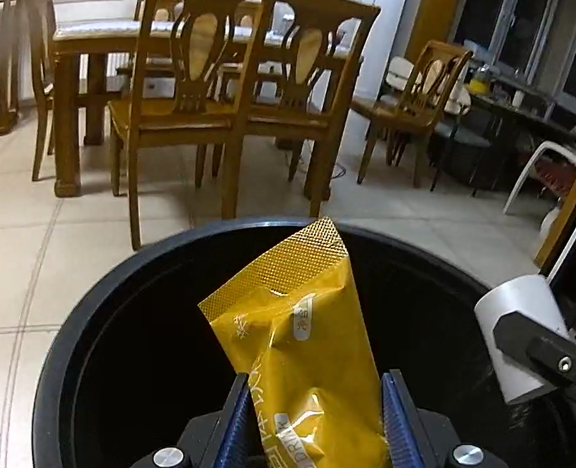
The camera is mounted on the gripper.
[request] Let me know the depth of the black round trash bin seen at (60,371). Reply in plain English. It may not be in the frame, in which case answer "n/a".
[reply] 0.14 metres, roughly.
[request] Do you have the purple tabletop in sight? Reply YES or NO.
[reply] NO
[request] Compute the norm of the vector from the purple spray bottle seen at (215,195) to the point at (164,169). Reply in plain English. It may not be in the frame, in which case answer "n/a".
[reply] n/a
